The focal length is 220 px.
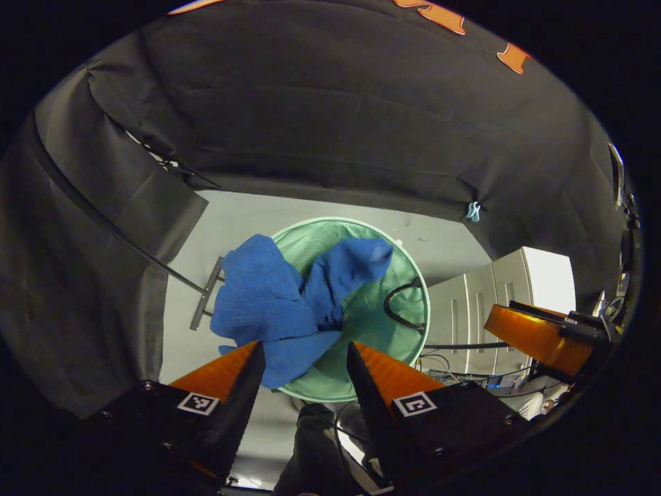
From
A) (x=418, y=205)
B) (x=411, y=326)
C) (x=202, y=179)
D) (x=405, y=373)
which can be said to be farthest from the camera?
(x=418, y=205)

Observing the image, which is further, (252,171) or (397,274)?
(252,171)

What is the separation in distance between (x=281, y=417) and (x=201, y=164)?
1052mm

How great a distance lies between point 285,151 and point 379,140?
0.304 m

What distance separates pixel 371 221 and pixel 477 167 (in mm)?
577

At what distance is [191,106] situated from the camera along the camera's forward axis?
1.262 ft

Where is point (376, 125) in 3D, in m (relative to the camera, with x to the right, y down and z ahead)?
(0.140, -0.393, 0.524)

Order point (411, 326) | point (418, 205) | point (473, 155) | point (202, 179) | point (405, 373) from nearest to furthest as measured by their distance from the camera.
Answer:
point (405, 373) < point (411, 326) < point (473, 155) < point (202, 179) < point (418, 205)

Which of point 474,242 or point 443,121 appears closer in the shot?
point 443,121

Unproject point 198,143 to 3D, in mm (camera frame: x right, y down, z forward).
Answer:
(-417, -391, 544)

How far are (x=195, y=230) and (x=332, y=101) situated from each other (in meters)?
0.750

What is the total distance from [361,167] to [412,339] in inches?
24.76

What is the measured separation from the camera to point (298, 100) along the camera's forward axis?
0.443 m

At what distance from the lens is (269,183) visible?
0.833 m

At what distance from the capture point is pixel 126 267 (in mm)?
515

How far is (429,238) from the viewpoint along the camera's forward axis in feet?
3.608

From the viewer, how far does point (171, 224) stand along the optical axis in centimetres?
69.6

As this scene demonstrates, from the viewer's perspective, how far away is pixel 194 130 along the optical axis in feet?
1.585

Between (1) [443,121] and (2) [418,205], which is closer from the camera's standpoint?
(1) [443,121]

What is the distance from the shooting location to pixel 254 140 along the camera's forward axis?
587 millimetres

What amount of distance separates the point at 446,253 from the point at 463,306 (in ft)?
1.841

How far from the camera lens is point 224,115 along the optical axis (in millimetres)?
456

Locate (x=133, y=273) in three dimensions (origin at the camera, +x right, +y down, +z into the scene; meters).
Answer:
(-0.705, 0.101, 0.550)
